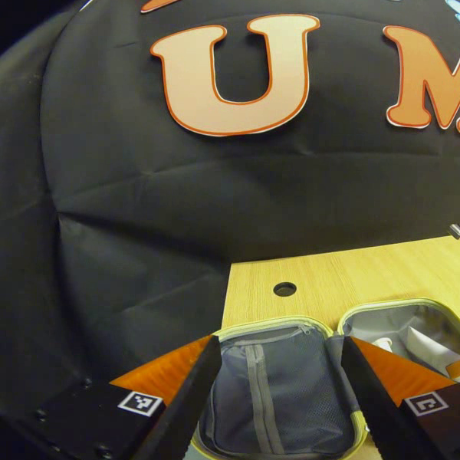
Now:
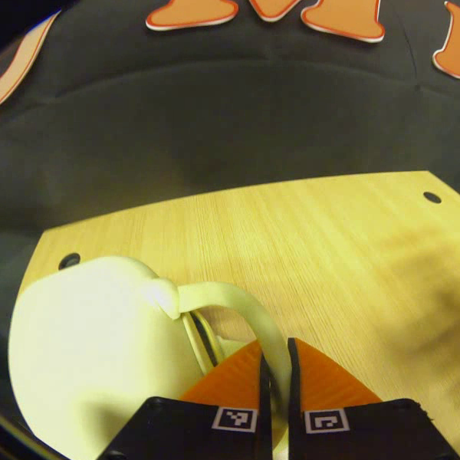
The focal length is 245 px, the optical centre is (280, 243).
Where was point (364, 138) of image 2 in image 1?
out of view
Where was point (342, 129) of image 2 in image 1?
out of view
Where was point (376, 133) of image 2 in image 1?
out of view
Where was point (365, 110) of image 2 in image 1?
out of view
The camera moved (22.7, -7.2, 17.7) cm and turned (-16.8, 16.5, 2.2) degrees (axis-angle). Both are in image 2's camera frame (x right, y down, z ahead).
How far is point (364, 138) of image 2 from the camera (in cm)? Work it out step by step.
Same point in image 1: out of view, so can't triangulate
Depth by eye: about 46.3 cm
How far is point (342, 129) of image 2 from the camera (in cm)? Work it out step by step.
Same point in image 1: out of view, so can't triangulate
Depth by eye: about 43.6 cm
